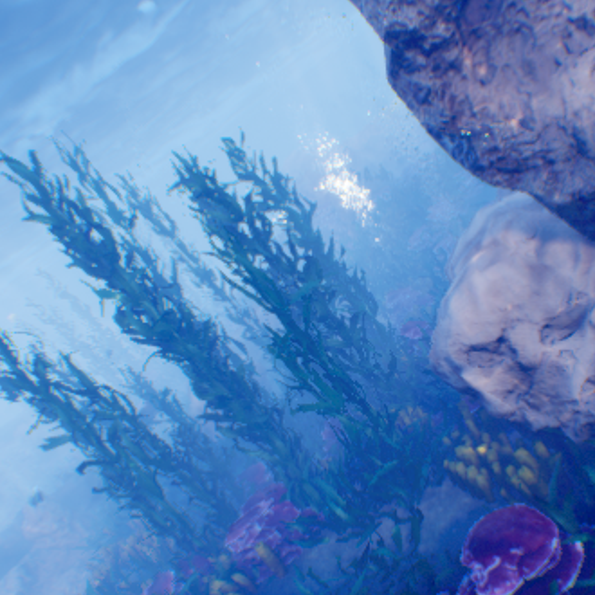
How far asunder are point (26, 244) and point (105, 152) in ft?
45.9

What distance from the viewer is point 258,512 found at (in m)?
8.61

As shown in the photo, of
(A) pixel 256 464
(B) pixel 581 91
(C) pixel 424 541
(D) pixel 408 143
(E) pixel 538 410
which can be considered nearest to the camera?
(B) pixel 581 91

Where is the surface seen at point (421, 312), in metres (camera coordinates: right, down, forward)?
(3.61, 0.50, 16.25)

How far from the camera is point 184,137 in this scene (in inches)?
2235

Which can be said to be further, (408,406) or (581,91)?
(408,406)

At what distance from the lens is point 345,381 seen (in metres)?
8.87

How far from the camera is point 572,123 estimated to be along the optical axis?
5.75 meters

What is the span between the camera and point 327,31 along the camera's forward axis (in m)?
59.8

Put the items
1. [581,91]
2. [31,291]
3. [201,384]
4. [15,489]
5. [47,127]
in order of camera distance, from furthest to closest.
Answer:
1. [31,291]
2. [15,489]
3. [47,127]
4. [201,384]
5. [581,91]

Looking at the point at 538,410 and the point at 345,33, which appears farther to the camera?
the point at 345,33

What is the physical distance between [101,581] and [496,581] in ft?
35.8

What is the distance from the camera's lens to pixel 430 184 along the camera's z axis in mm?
22331

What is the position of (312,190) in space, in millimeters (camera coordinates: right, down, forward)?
(988, -5325, 30240)

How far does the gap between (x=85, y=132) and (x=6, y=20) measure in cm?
1523

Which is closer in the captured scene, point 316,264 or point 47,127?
point 316,264

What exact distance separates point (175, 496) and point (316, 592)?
28.2 feet

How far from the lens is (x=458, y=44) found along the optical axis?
6157mm

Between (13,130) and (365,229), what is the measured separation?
14.4 metres

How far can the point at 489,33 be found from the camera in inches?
244

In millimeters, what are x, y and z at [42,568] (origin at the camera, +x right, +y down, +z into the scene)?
(-7932, 8655, 18496)

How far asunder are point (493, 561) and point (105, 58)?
2447 cm

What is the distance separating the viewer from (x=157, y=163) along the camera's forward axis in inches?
2325
